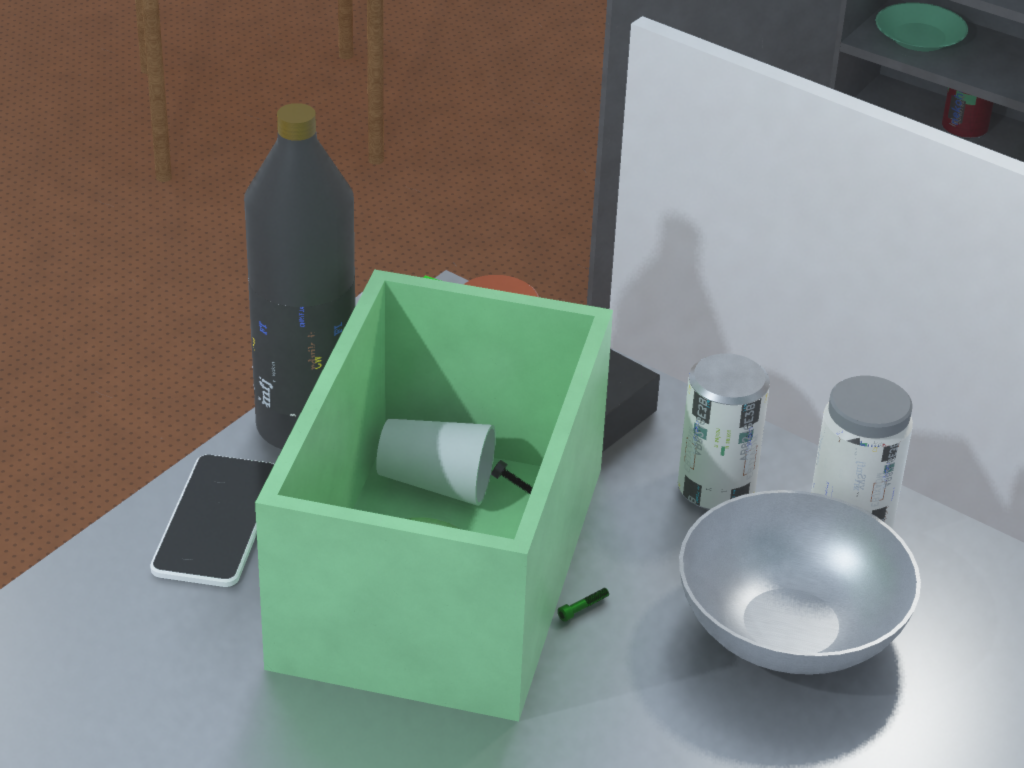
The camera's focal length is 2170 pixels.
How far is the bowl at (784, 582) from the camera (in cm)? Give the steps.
Real size ~ 18.3 cm
Edges: (682, 582), (920, 582)
Size in pixels = 920 - 682 = 238 px
Distance = focal length * real size / size in pixels = 2170 * 18.3 / 238 = 166.9 cm
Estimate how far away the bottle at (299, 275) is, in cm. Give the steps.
Real size ~ 8.6 cm
Edges: (248, 276), (354, 274)
Size in pixels = sqrt((354 - 248)**2 + (276 - 274)**2) = 106 px
Distance = focal length * real size / size in pixels = 2170 * 8.6 / 106 = 176.1 cm
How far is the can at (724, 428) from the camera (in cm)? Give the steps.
Real size ~ 12.8 cm
Edges: (716, 505), (732, 354)
Size in pixels = sqrt((732 - 716)**2 + (505 - 354)**2) = 152 px
Distance = focal length * real size / size in pixels = 2170 * 12.8 / 152 = 182.7 cm
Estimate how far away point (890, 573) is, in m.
1.72
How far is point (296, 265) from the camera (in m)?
1.74
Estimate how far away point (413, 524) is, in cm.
154.1
